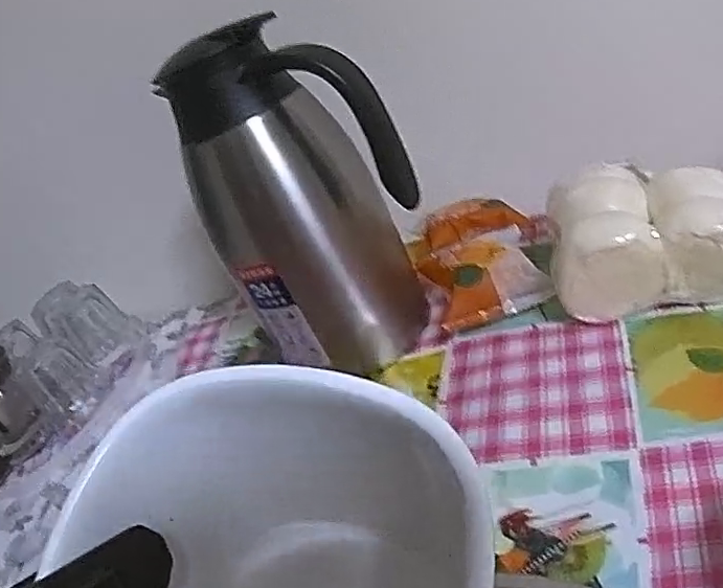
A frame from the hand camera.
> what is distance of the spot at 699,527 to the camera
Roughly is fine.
Close to 28 centimetres.
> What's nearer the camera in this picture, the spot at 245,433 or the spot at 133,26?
The spot at 245,433 is closer.
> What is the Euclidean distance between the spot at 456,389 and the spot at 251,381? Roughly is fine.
Roughly 30 centimetres.
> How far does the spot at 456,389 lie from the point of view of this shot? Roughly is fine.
Close to 43 centimetres.
